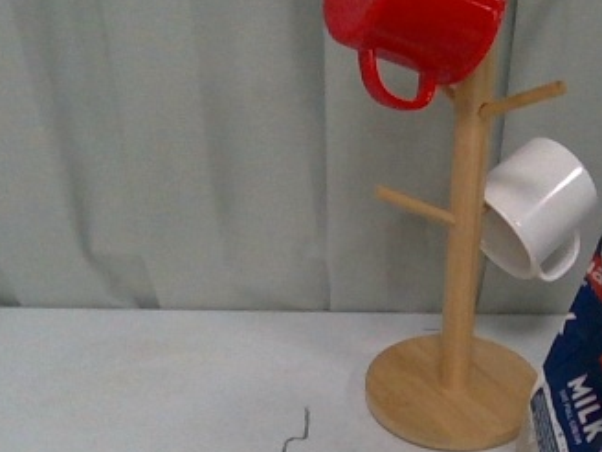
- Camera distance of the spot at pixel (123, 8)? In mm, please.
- 490 millimetres
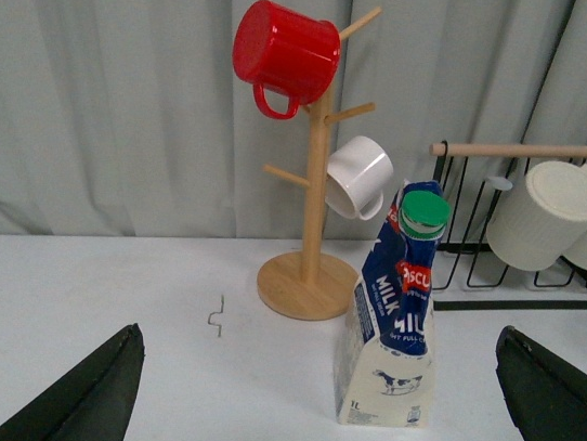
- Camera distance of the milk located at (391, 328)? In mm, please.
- 293 millimetres
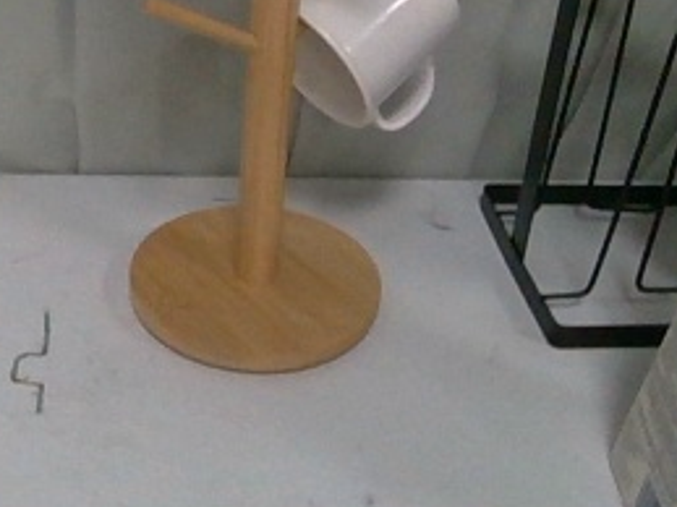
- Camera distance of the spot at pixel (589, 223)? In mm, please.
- 615 millimetres
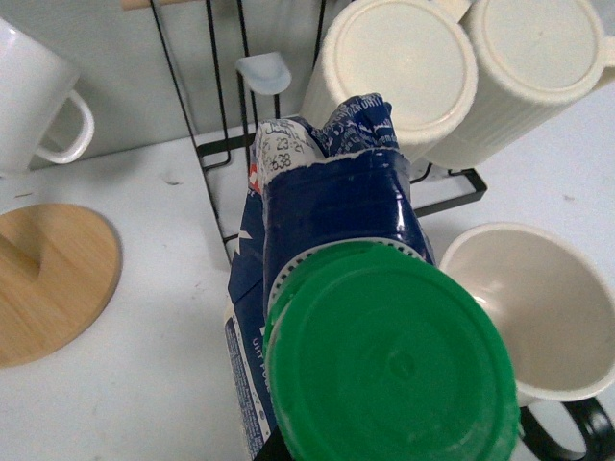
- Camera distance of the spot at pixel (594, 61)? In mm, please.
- 187 millimetres
